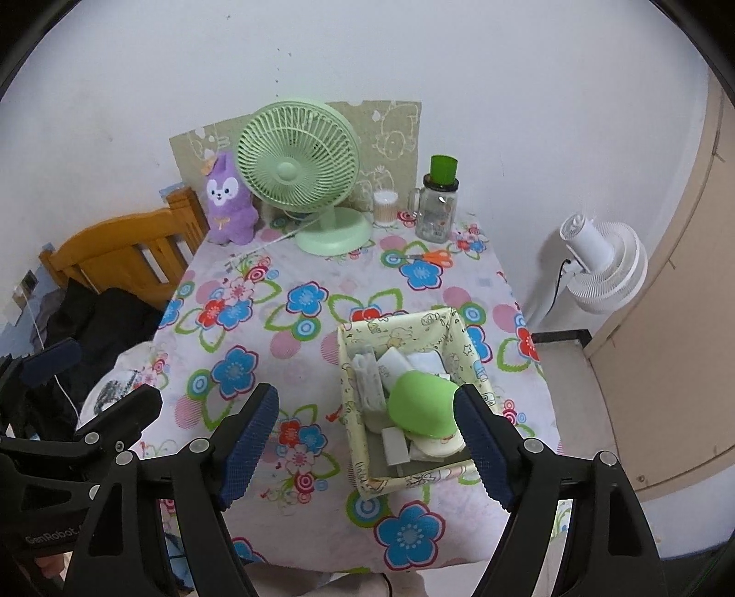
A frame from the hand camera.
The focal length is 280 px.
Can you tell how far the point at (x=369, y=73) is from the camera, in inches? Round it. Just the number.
16
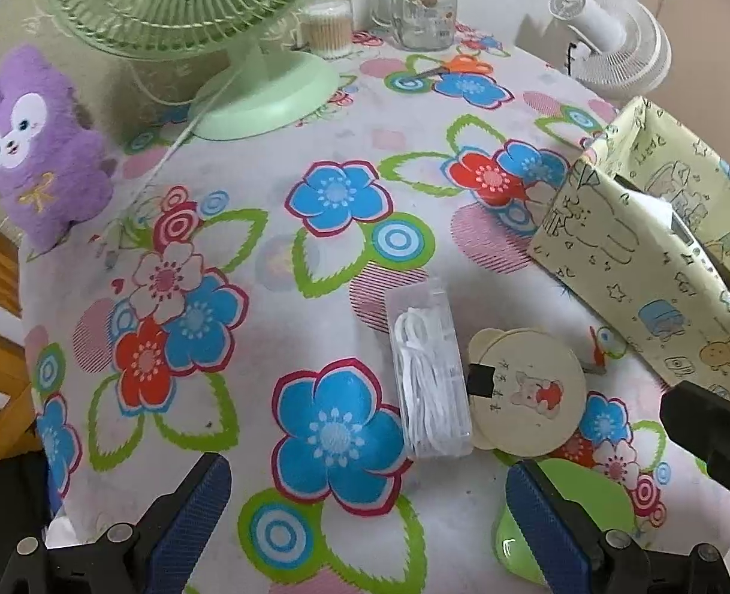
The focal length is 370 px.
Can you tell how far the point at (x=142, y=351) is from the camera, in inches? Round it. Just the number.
9
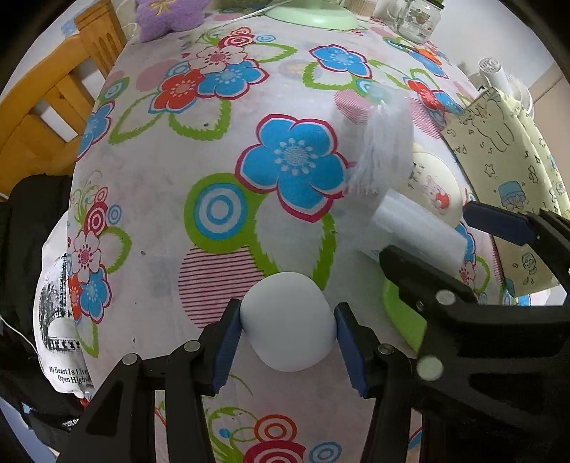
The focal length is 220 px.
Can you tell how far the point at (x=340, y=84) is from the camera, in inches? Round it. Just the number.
7
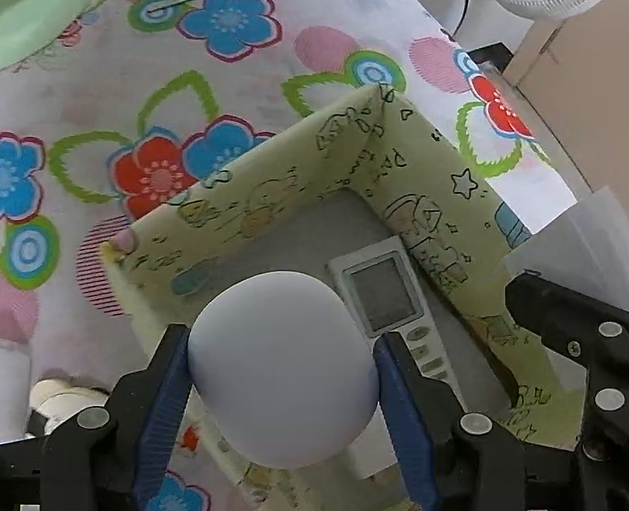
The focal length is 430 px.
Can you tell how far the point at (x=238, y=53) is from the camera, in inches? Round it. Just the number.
12
